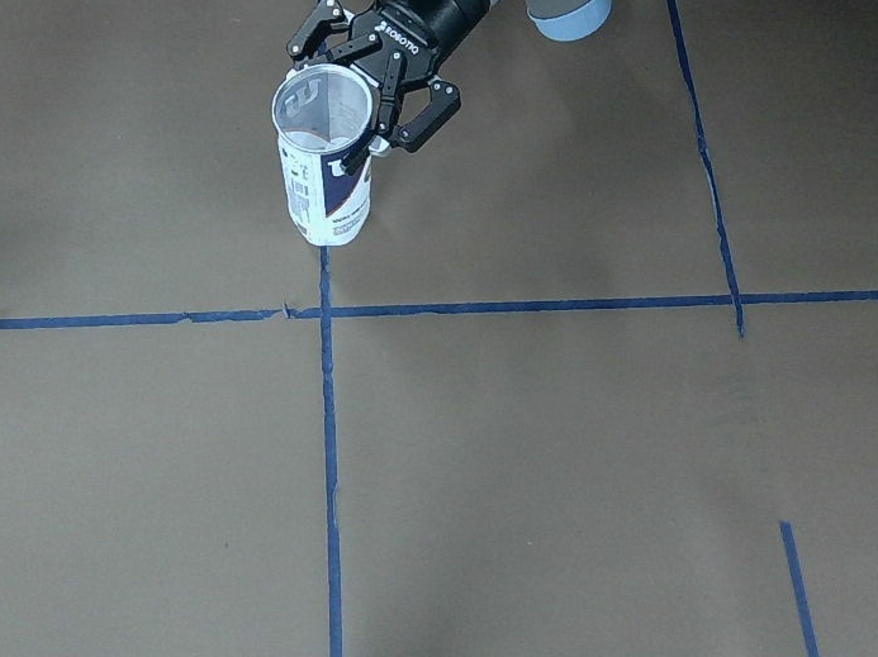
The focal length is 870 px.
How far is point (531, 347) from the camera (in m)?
0.833
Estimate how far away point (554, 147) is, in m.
0.922
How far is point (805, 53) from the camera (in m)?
0.980
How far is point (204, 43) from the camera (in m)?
0.958
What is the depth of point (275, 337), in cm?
82.0
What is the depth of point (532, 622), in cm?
73.0
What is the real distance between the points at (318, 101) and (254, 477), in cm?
33.5
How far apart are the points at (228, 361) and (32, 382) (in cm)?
17.7
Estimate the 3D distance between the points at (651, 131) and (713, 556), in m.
0.421
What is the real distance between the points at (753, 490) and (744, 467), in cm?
2.0
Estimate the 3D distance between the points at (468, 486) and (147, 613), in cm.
28.9
